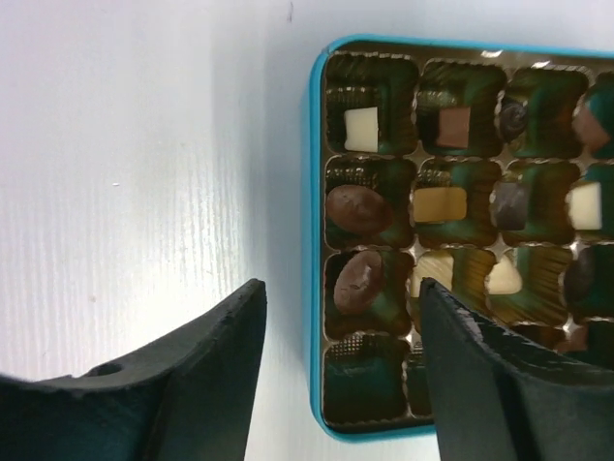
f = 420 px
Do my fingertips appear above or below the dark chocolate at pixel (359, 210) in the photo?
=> Below
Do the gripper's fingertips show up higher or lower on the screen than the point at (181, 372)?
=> Higher
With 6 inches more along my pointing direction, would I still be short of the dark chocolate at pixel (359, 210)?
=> Nope
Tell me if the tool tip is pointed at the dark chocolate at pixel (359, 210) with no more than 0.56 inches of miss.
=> Nope
